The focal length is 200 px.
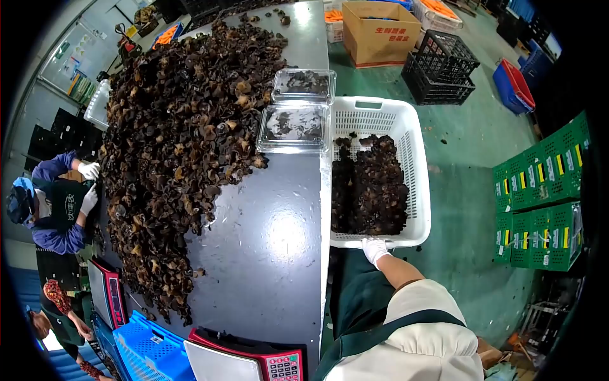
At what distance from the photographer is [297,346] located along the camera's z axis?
0.38 meters

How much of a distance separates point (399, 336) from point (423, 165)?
0.67 meters

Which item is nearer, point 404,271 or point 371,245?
point 404,271

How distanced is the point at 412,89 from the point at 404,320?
1.58 m

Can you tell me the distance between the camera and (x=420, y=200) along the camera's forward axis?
2.103 ft

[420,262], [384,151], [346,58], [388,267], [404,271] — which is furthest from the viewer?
[346,58]

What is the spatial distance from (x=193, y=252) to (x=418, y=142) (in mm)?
870

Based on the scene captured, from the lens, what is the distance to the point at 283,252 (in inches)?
17.11

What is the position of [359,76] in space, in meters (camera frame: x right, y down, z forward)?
(0.497, -0.929, 1.298)

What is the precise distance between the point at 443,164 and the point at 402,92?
635mm

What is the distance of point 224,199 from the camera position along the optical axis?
48.6cm

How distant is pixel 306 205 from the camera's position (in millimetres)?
448

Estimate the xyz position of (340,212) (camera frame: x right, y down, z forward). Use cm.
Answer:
(19.7, 8.5, 86.8)

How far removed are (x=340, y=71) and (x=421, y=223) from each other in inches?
52.81

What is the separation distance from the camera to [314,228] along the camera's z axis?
1.423 ft

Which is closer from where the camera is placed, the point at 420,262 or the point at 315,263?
the point at 315,263

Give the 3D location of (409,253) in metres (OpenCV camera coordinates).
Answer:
(0.708, 0.381, 1.041)

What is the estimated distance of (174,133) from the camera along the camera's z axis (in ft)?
1.54

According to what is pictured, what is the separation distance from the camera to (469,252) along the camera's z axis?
92.1 cm

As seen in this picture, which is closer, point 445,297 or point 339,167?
point 445,297

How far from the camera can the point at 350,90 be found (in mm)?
1320

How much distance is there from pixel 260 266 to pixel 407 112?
77.2 cm

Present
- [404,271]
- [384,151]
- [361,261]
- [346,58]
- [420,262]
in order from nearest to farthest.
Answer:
1. [404,271]
2. [361,261]
3. [384,151]
4. [420,262]
5. [346,58]
